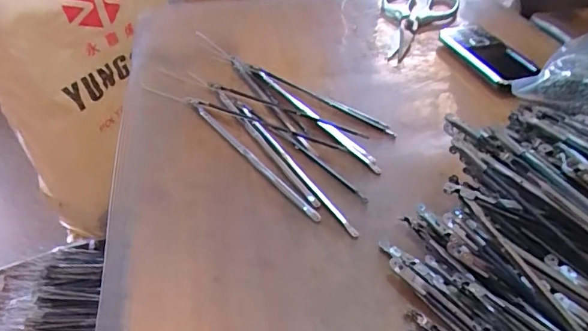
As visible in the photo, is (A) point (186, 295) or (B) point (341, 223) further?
(B) point (341, 223)

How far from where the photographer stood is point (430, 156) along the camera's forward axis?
1.199 ft

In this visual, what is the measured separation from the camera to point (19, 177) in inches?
53.36

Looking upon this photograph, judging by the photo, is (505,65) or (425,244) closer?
(425,244)

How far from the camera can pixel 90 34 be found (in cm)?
80.1

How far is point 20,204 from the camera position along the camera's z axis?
1.173 m

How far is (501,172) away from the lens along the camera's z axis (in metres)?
0.261

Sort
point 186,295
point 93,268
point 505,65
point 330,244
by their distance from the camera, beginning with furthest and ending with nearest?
point 93,268 > point 505,65 > point 330,244 > point 186,295

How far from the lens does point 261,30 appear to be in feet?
2.056

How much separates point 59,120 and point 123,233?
57.9 cm

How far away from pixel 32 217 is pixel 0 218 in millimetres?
96

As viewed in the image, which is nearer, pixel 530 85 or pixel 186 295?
pixel 186 295

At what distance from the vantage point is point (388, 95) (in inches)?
17.83

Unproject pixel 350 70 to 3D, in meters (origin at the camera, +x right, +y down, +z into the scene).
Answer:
(0.060, -0.101, 0.484)

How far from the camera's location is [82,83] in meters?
0.824

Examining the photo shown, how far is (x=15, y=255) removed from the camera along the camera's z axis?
103.2 cm

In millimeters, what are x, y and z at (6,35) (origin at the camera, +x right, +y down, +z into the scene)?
(-439, -199, 699)

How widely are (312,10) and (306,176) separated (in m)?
0.332

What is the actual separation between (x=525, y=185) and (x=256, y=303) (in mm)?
169

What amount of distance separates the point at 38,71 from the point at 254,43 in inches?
14.97

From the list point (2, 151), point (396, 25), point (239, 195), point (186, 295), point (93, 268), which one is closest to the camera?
point (186, 295)

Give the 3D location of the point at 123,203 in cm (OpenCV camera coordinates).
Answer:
(-12.5, 2.8, 33.5)

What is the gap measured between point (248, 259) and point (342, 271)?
6.1cm
